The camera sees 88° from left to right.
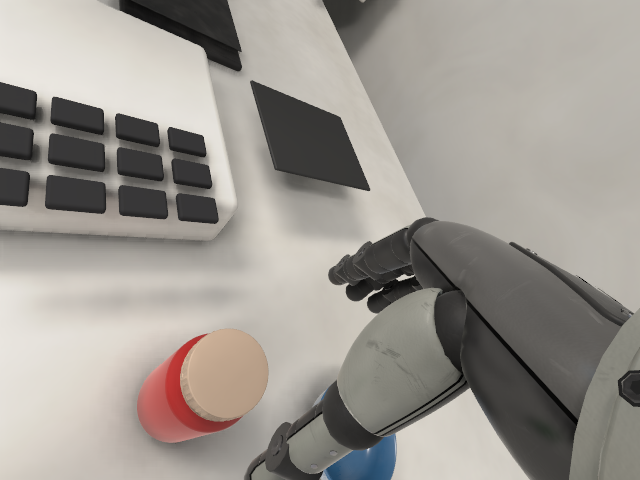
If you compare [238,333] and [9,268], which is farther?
[9,268]

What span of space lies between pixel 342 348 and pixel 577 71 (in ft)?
3.084

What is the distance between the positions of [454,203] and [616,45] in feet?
1.735

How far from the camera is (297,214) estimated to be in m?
0.579

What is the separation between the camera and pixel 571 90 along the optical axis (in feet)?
2.808

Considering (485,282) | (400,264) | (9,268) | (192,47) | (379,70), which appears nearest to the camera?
(485,282)

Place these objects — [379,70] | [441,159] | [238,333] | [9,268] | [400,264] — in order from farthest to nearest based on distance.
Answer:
[379,70]
[441,159]
[9,268]
[238,333]
[400,264]

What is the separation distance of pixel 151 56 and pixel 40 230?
0.253m

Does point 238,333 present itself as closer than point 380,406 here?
No

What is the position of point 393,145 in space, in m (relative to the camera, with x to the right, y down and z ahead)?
(0.287, -0.369, 1.283)

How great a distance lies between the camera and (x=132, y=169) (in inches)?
12.19

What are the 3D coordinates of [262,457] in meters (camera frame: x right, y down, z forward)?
(-0.019, 0.071, 0.107)

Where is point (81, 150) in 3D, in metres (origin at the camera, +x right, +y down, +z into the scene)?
(-0.210, -0.079, 0.289)

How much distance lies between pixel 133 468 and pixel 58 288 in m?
0.180

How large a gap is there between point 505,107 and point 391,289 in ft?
3.416

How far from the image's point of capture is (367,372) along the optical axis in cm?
7.8

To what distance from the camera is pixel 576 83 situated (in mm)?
849

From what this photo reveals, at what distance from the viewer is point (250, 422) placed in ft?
1.189

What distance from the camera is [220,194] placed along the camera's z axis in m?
0.378

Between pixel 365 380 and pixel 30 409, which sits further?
pixel 30 409

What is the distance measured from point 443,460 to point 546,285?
1.869 ft

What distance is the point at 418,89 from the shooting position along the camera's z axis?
3.970 feet

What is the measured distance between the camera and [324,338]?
1.578ft
